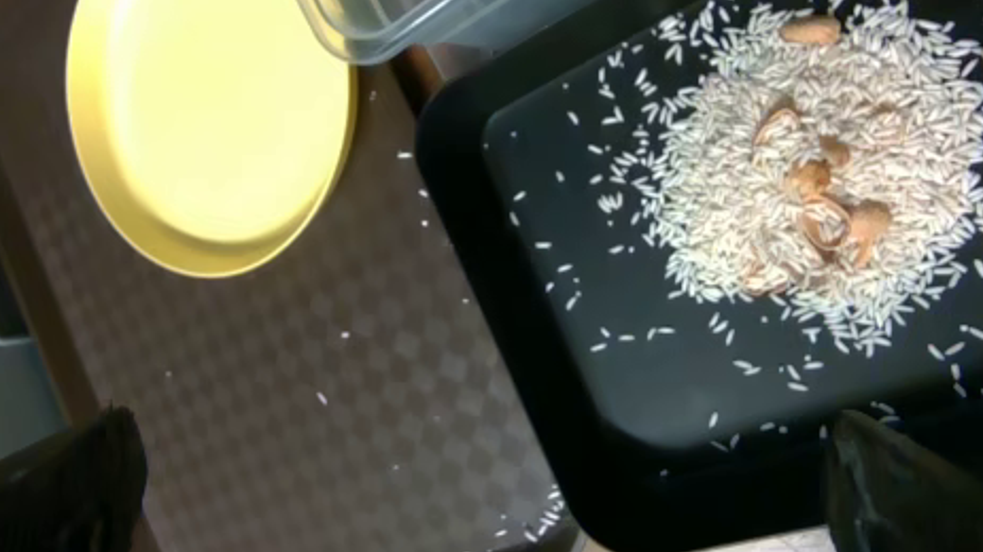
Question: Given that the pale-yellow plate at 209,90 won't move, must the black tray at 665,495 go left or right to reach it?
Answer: Left

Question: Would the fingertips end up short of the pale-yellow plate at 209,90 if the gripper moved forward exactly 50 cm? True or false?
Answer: False

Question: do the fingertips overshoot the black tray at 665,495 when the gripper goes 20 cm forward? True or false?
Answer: True

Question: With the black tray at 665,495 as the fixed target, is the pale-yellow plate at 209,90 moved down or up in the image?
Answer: Down

